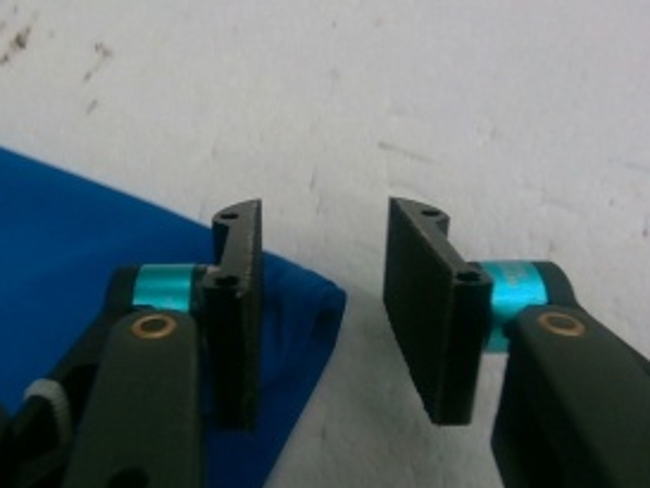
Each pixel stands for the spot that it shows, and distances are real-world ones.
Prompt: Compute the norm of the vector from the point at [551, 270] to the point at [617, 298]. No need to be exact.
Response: 4 centimetres

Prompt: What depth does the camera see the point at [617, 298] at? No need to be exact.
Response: 11 centimetres

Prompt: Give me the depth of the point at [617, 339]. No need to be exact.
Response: 7 centimetres

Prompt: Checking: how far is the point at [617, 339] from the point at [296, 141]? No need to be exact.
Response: 9 centimetres

